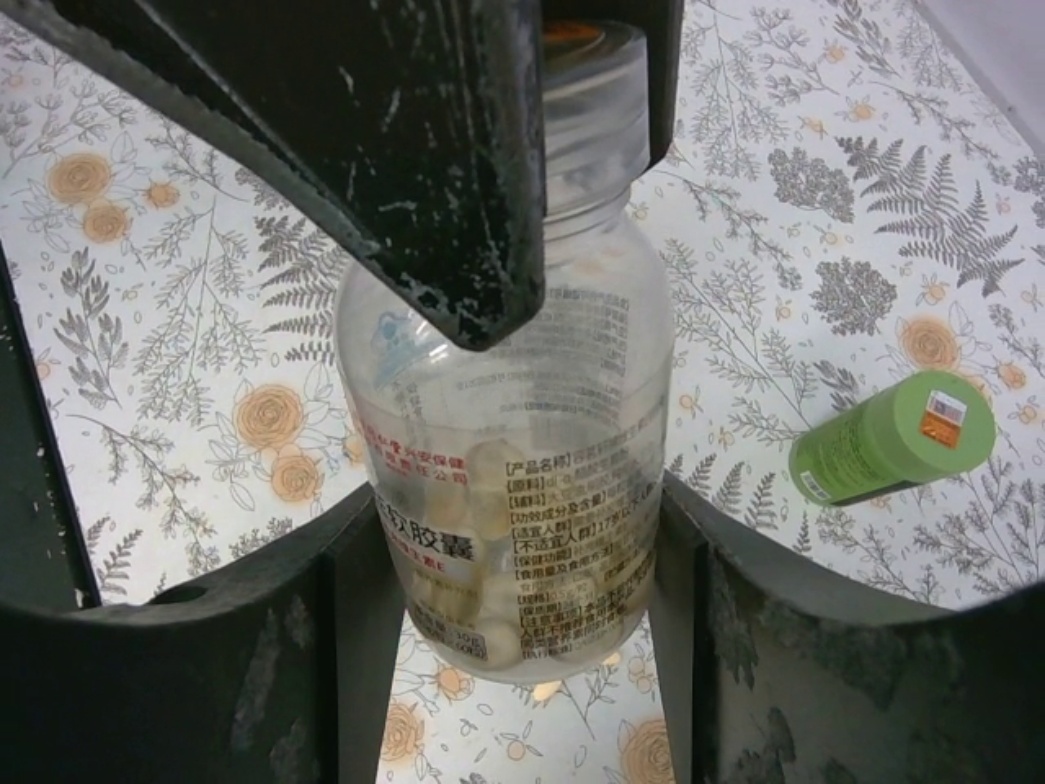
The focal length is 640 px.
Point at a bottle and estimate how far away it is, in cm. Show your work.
Location: (516, 453)
Endpoints: (342, 374), (672, 340)
Apparent span = √((672 − 342)² + (374 − 340)²) = 332 px
Real span ≈ 4.6 cm
Distance = focal length × real span / apparent span = 640 × 4.6 / 332 = 8.9 cm
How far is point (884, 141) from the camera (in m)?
0.479
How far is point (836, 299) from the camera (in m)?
0.432
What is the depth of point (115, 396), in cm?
37.5
